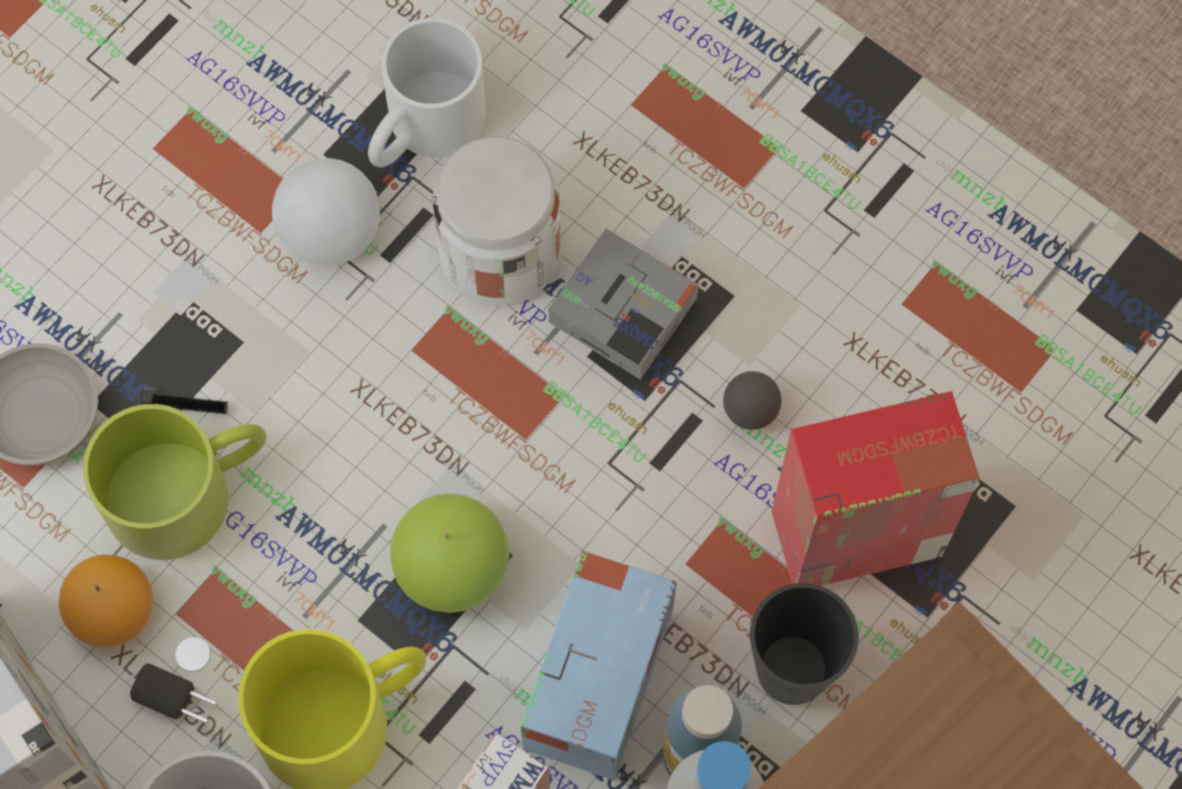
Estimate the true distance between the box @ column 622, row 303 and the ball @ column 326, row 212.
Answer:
0.2 m
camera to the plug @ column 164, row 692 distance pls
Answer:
1.7 m
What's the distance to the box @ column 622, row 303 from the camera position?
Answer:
1.7 m
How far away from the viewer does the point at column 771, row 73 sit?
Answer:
1.8 m
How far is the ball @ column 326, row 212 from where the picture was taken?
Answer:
1.7 m
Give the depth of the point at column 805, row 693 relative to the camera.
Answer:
1.6 m
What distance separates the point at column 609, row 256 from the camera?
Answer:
1.8 m
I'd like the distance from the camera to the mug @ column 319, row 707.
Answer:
1.7 m
